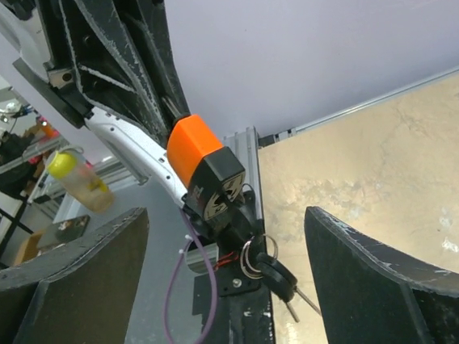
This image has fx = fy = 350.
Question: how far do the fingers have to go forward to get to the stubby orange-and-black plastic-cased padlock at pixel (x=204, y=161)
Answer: 2.7 cm

